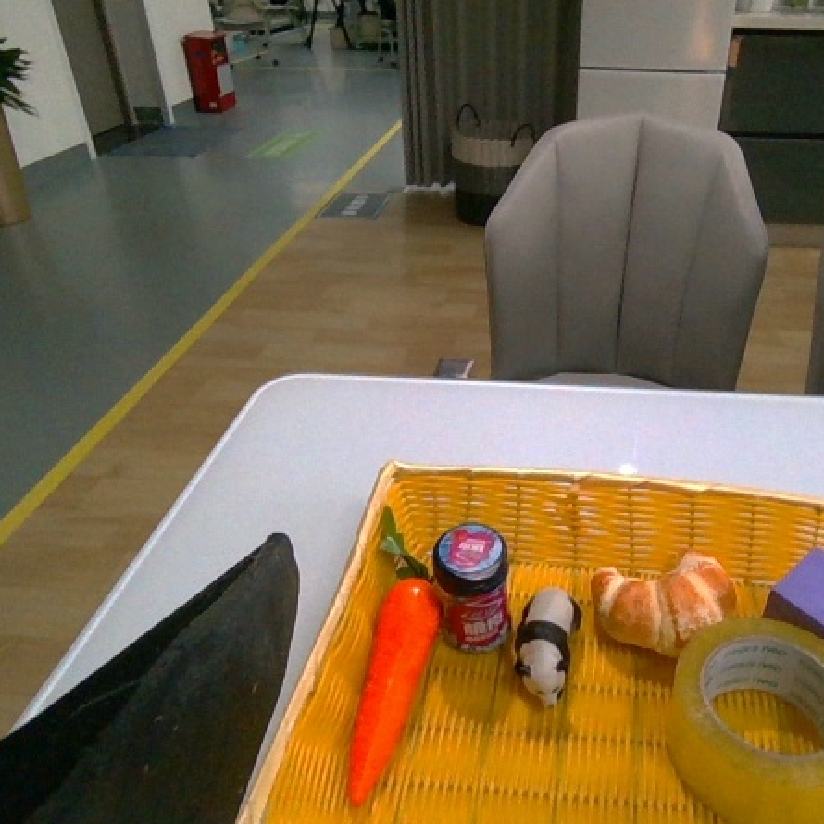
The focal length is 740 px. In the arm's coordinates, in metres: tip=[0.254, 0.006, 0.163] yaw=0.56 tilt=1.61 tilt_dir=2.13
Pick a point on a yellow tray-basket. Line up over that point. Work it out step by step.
Yellow tray-basket: pixel (489, 765)
Where the gripper would land: below the picture
Gap right in the picture ≈ -0.016 m
Gap up in the picture ≈ 0.201 m
Picture right, in the arm's axes = (cos(yaw), sin(yaw)) = (cos(0.56), sin(0.56)) = (0.847, 0.531)
Picture up, in the arm's axes = (-sin(yaw), cos(yaw)) = (-0.531, 0.847)
Move = gap right · picture right + gap up · picture up = -0.016 · (0.847, 0.531) + 0.201 · (-0.531, 0.847) = (-0.120, 0.162) m
Target = tip + move = (0.254, 0.006) + (-0.120, 0.162) = (0.134, 0.168) m
Length of the move = √((-0.120)² + 0.162²) = 0.202 m
Lined up to begin with (within 0.02 m)? 0.202 ≥ 0.02, so no
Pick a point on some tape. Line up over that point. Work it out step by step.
Tape: pixel (786, 797)
Where the gripper would land: below the picture
Gap right in the picture ≈ 0.135 m
Gap up in the picture ≈ 0.157 m
Picture right, in the arm's axes = (cos(yaw), sin(yaw)) = (cos(0.56), sin(0.56)) = (0.847, 0.531)
Picture up, in the arm's axes = (-sin(yaw), cos(yaw)) = (-0.531, 0.847)
Move = gap right · picture right + gap up · picture up = 0.135 · (0.847, 0.531) + 0.157 · (-0.531, 0.847) = (0.031, 0.205) m
Target = tip + move = (0.254, 0.006) + (0.031, 0.205) = (0.285, 0.211) m
Length of the move = √(0.031² + 0.205²) = 0.207 m
Lined up to begin with (within 0.02 m)? 0.207 ≥ 0.02, so no
